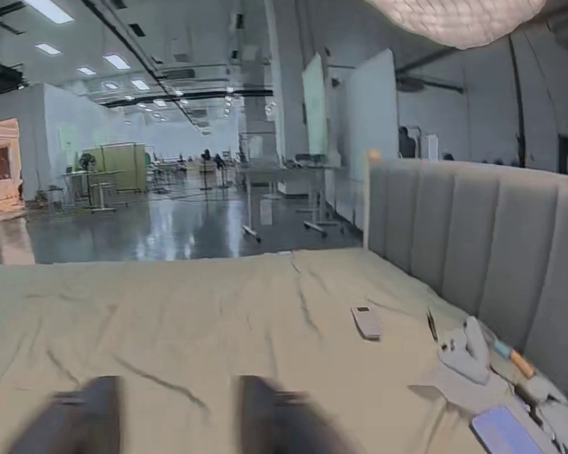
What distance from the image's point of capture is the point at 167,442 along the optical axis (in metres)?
0.356

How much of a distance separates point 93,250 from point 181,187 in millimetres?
4070

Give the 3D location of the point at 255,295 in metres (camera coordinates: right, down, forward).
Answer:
(-0.074, 0.184, 0.868)

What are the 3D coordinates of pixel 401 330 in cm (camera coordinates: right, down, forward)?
(27.4, 22.2, 69.2)

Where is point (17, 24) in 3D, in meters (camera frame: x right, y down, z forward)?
(-5.535, -4.879, 4.645)

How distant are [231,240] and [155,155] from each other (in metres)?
4.720

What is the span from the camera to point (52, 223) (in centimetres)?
441.4

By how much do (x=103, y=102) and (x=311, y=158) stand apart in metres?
5.837

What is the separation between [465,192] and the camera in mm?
756

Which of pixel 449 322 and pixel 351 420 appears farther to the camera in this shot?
pixel 449 322

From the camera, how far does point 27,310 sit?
64.5 centimetres

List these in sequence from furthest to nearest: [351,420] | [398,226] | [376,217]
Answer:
[376,217]
[398,226]
[351,420]

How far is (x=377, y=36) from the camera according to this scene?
23.920ft

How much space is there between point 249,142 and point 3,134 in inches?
233.79

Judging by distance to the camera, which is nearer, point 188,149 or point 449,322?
point 449,322

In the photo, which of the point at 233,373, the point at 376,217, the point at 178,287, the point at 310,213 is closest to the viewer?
the point at 233,373

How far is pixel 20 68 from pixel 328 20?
7.445 m

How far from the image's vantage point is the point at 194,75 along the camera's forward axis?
734.3 cm

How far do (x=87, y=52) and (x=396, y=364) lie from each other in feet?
28.178

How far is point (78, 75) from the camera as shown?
6220mm

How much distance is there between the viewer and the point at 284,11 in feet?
18.961

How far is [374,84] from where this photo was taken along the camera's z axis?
9.900 feet
